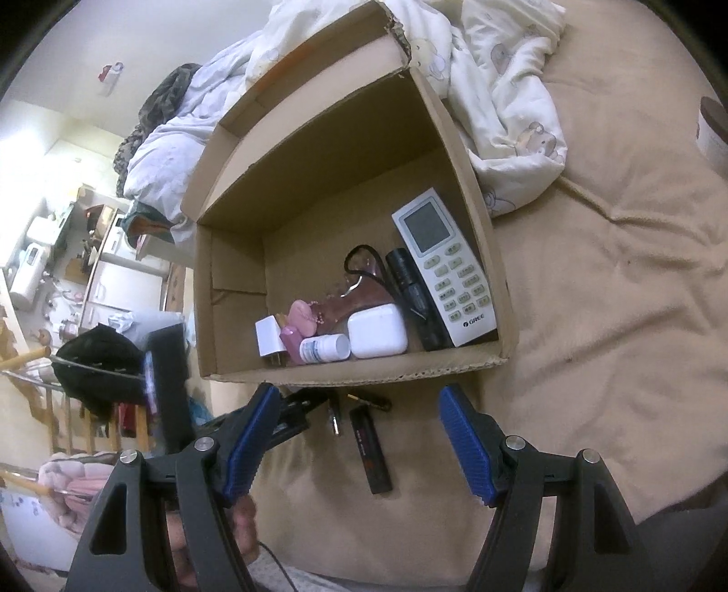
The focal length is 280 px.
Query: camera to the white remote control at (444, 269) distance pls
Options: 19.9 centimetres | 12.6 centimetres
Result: 19.9 centimetres
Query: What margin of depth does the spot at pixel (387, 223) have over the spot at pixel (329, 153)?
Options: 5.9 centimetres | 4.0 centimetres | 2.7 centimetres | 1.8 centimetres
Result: 4.0 centimetres
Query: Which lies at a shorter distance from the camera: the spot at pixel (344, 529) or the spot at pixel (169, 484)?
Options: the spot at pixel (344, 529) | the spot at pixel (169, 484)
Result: the spot at pixel (169, 484)
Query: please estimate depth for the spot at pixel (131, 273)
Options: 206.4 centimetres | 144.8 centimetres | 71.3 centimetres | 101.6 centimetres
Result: 206.4 centimetres
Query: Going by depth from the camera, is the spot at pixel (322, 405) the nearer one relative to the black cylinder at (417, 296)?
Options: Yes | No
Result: No
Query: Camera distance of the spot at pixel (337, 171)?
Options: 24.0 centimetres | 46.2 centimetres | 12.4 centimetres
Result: 24.0 centimetres
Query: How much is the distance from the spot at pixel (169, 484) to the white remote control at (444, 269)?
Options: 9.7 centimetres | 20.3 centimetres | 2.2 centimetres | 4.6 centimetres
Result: 20.3 centimetres
